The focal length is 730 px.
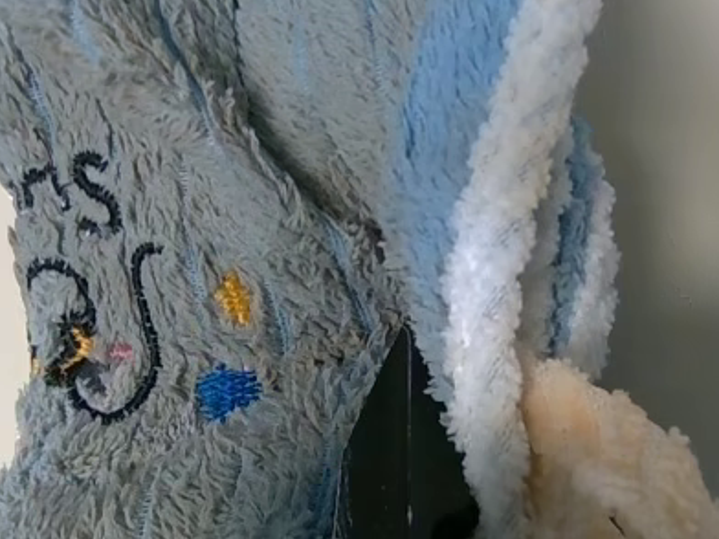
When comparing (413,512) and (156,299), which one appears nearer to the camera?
(413,512)

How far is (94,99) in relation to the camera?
5.14 inches

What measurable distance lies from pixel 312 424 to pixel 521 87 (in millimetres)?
64

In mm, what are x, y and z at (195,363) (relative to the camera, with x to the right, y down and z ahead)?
(-28, 16, 125)

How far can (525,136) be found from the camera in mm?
90

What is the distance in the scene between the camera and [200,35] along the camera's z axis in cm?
12.8

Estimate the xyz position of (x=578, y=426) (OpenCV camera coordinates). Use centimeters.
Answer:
(2.6, 1.9, 8.5)

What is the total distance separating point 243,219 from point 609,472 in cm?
7.3

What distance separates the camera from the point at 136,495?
0.119 m

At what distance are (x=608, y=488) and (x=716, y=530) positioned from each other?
12 millimetres

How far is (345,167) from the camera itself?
0.405 feet

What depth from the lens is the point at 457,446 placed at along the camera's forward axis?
8.7 cm

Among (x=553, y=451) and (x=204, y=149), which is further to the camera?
(x=204, y=149)

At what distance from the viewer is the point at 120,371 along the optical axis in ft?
0.413

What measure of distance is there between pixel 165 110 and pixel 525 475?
0.280 ft

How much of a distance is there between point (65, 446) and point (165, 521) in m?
0.022

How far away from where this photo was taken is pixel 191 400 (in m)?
0.123

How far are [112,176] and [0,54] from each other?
30 mm

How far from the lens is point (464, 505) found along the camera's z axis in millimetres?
83

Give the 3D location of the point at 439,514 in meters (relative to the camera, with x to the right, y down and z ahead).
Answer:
(0.009, 0.028, 0.081)
